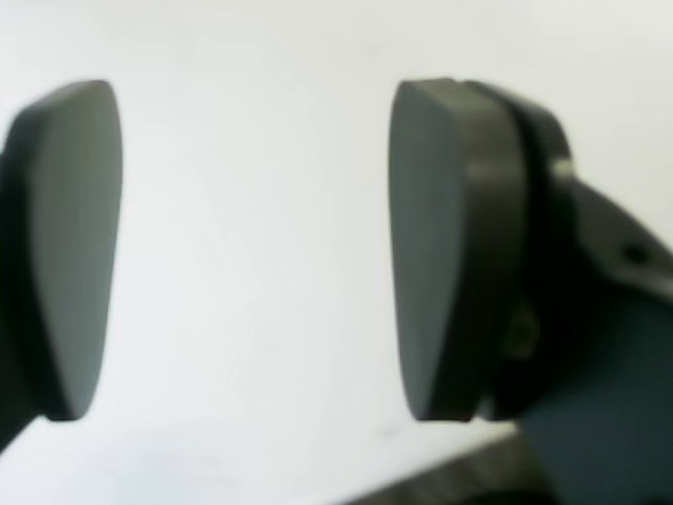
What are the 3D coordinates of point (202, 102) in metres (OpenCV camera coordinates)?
(-0.035, -0.038, 0.199)

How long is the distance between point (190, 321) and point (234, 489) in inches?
1.61

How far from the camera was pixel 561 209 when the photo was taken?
0.087 m

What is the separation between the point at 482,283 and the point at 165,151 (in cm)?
13.0

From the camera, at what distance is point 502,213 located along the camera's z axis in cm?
8.5

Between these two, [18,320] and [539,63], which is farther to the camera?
[539,63]

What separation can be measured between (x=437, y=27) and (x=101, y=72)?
0.087 meters

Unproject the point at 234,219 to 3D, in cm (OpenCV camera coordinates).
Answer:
(-2.6, -0.8, 19.7)

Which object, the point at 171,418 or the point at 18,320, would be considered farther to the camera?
the point at 171,418

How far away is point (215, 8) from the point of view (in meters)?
0.200

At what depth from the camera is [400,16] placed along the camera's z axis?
0.646 ft

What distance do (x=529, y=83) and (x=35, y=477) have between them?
15.5 centimetres

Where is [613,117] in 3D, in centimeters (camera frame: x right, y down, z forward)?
(6.5, -3.3, 19.2)

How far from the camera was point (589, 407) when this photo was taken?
88mm

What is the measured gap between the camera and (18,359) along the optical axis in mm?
91

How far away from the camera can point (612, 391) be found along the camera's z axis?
8.4cm

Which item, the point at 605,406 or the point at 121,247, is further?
the point at 121,247

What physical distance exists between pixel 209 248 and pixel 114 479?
6.0cm

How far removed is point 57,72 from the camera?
202 millimetres

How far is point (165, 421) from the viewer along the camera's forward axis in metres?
0.194
